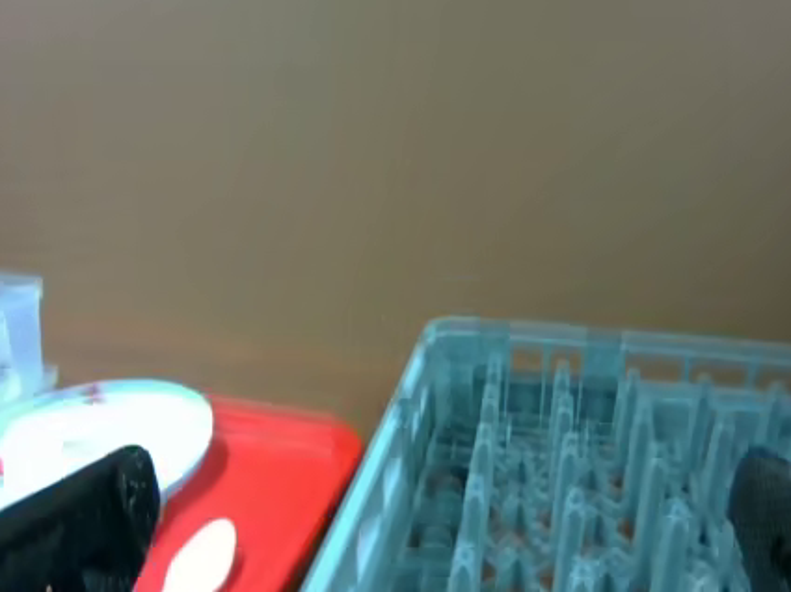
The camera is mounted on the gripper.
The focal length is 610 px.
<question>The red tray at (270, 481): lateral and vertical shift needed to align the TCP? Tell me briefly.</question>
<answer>Adjust 13.4 cm to the left and 27.4 cm down.</answer>
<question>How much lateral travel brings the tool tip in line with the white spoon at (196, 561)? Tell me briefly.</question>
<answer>Maybe 15.1 cm to the left.</answer>
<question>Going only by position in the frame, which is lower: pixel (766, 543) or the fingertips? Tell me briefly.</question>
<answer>Pixel (766, 543) is lower in the frame.</answer>
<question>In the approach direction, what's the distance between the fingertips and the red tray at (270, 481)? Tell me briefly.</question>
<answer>Approximately 27.2 cm.</answer>
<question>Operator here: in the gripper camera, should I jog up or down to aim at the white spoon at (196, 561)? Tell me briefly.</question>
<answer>It's down.</answer>
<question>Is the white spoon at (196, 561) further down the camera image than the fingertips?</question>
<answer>Yes.</answer>
